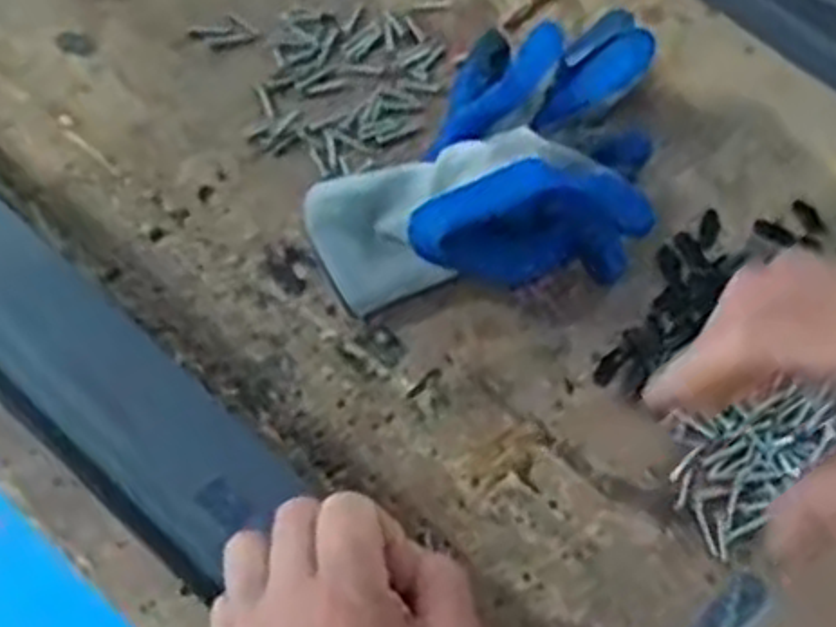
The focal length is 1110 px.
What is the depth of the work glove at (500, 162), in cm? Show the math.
Endpoints: (302, 212), (655, 212)
Physical size ≈ 18.2 cm
Size in pixels = 655 - 302 = 353 px
Distance from the camera = focal length · physical size / size in pixels = 1110 · 18.2 / 353 = 57.2 cm
